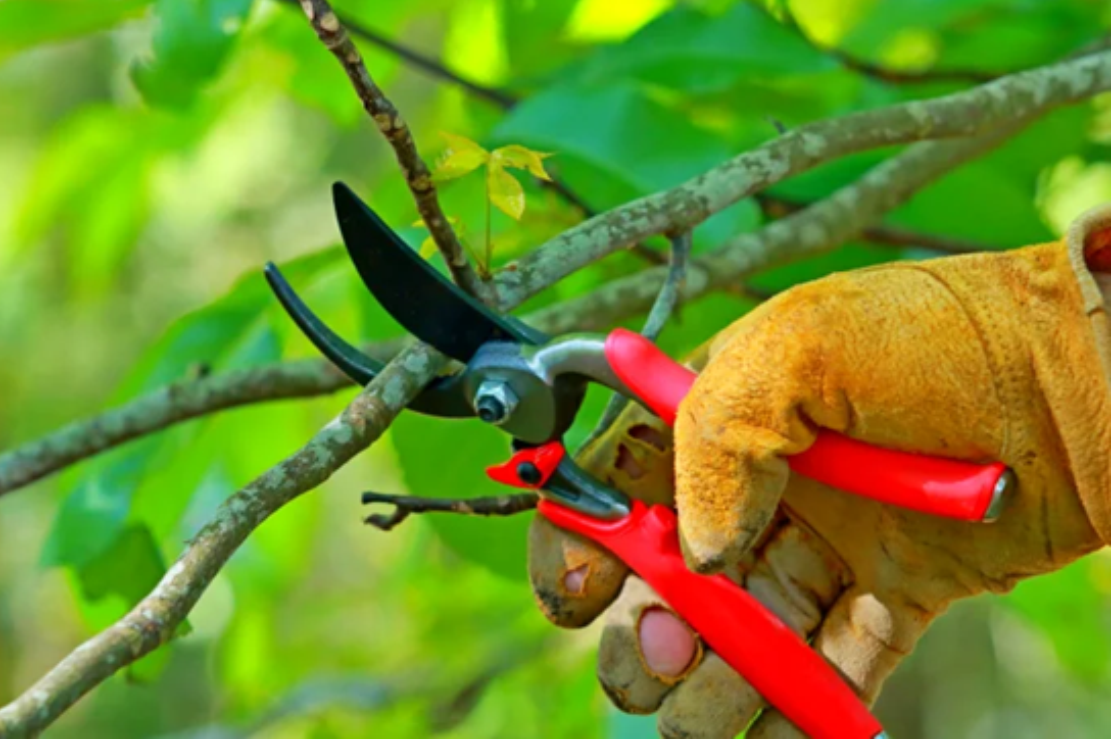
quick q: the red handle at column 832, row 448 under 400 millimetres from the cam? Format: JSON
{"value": false}
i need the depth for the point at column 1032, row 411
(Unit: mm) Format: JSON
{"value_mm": 535}
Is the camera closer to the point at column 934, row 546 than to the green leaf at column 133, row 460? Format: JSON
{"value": true}
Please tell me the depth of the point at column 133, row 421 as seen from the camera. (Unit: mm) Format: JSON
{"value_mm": 704}
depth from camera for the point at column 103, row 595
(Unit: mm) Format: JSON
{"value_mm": 699}
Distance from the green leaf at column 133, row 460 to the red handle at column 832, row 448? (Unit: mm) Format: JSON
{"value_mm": 296}
